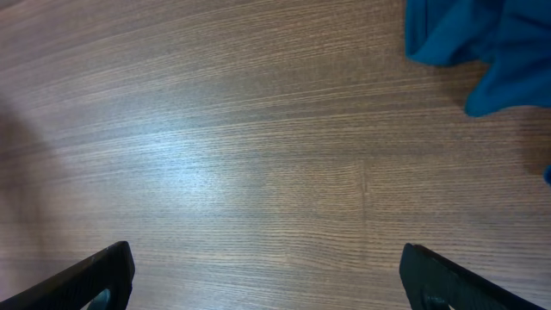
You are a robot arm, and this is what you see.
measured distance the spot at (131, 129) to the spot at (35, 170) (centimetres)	17.8
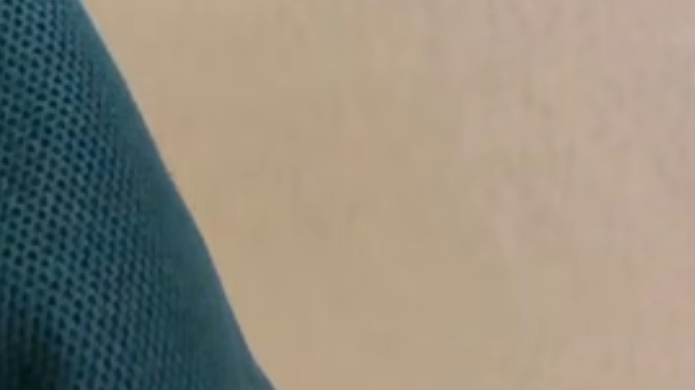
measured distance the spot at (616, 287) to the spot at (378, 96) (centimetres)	9.9
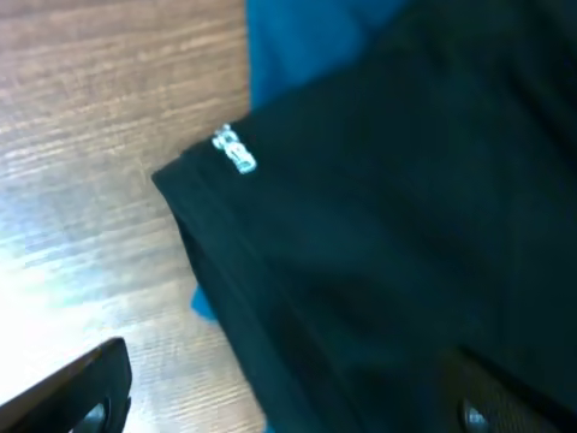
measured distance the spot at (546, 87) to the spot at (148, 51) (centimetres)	17.4
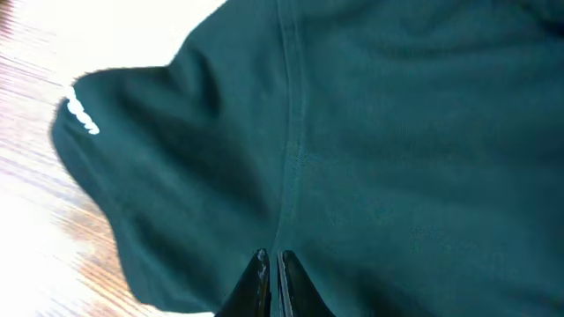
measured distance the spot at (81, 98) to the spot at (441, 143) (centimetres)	18.2
